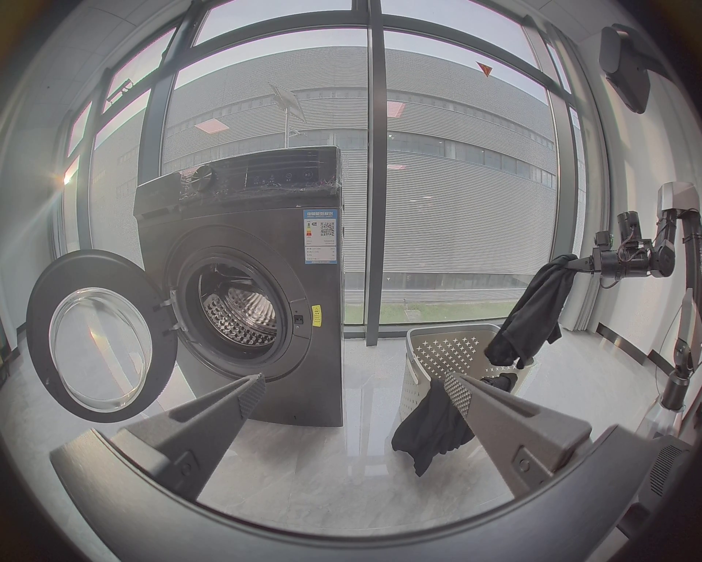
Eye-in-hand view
Prompt: Guess how far point [450, 152] is from the lens. Answer in inches. Digits only.
Response: 33.4

Prompt: Give me the depth of point [394, 144]. Answer in inches. Digits only.
Response: 33.3

Prompt: Is point [328, 326] in excess of 40 inches from the lens?
Response: no

Prompt: Distance of point [283, 136] from the lens in inches? Digits only.
Response: 32.8

Prompt: Taking point [248, 266] as the closer one, how much farther is point [344, 122] in inches? Digits only.
Response: 16.7

